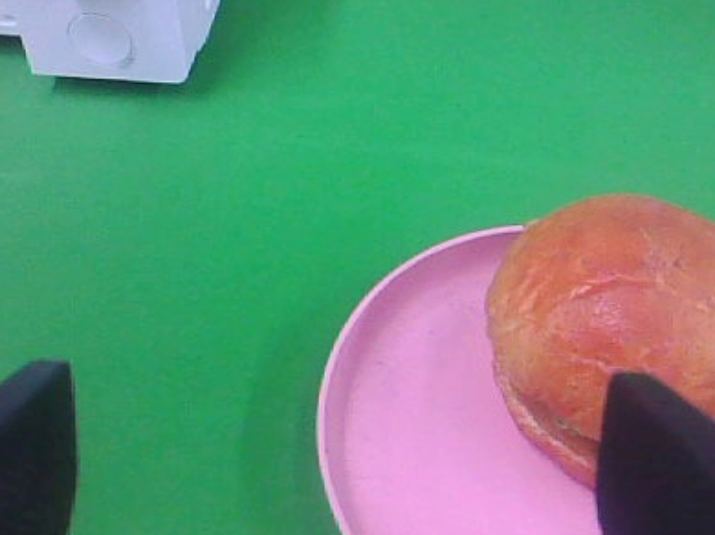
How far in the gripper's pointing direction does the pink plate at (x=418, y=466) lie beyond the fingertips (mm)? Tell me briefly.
Roughly 215 mm ahead of the tips.
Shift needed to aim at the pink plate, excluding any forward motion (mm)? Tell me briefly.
Approximately 35 mm to the right and 171 mm down.
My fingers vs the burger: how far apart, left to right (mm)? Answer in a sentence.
I'd say 105 mm to the right.
